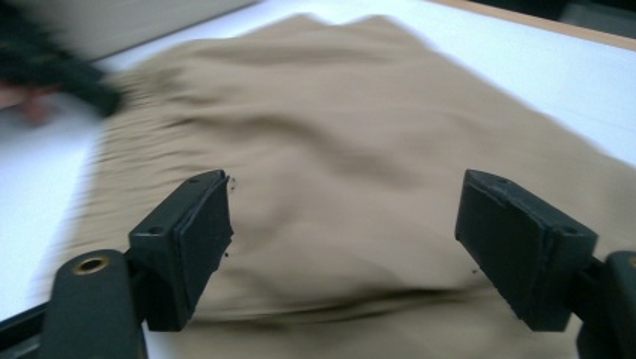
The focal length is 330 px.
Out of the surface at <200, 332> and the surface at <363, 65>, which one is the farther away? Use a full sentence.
Of the surface at <200, 332> and the surface at <363, 65>, the one farther from the camera is the surface at <363, 65>.
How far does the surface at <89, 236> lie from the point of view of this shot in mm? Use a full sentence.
The distance from the camera to the surface at <89, 236> is 166 mm.
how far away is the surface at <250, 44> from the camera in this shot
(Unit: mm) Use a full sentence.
The camera is separated from the surface at <250, 44> by 306 mm.
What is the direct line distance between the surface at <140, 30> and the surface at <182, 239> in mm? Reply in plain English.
Straight-line distance, the surface at <140, 30> to the surface at <182, 239>: 311 mm.
